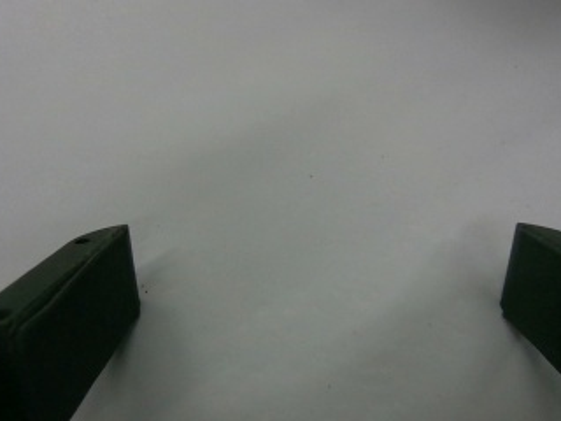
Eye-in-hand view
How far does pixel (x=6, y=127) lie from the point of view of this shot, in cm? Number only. 12.5
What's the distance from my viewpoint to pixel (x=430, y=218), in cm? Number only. 10.9
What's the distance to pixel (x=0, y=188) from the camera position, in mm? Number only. 114
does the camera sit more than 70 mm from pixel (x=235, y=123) Yes
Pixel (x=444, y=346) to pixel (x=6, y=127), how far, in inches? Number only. 5.8
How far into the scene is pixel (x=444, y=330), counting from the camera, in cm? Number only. 9.4
